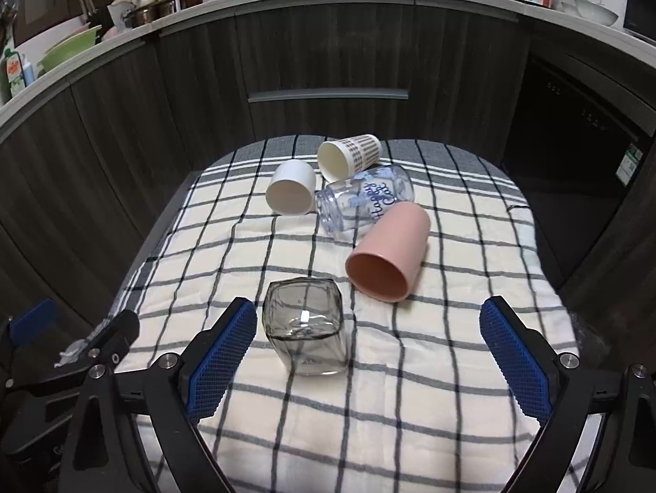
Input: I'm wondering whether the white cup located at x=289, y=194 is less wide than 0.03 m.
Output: No.
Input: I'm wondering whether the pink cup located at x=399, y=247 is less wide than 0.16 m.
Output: Yes.
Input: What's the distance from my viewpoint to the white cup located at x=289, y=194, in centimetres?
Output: That's 38.2 cm.
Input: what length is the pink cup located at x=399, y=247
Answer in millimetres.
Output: close to 117 mm
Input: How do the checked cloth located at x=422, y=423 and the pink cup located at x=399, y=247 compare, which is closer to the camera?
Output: The checked cloth, it seems.
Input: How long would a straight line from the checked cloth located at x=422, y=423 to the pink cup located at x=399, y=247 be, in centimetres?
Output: Around 17.7 cm, point to point.
